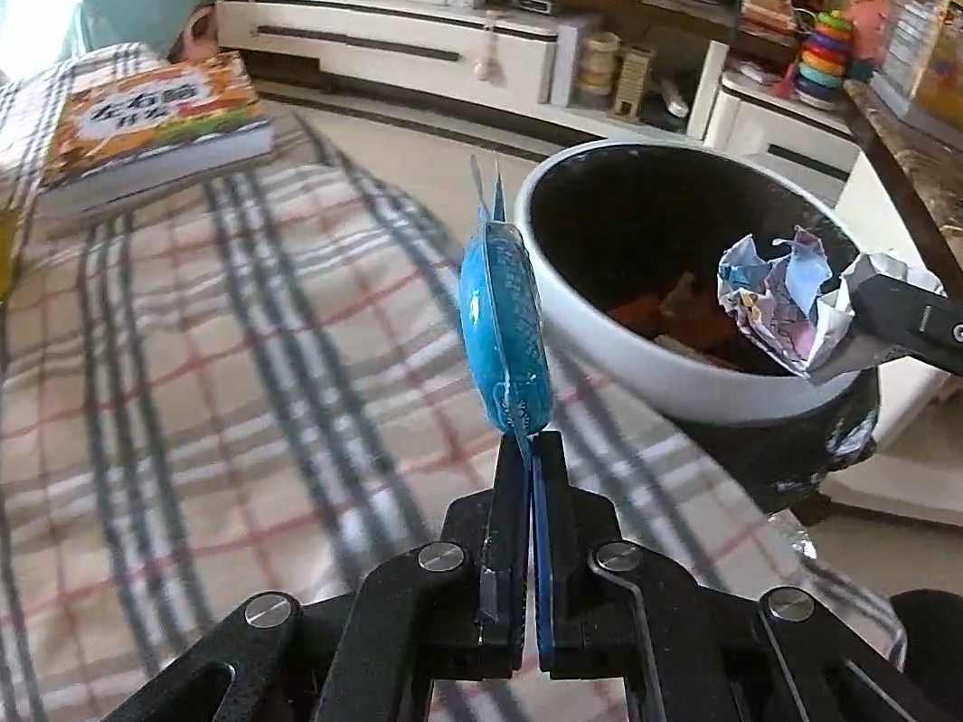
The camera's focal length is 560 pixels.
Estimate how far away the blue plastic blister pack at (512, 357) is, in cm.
10.9
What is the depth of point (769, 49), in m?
1.112
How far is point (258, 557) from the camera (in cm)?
15.2
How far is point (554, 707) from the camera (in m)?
0.132
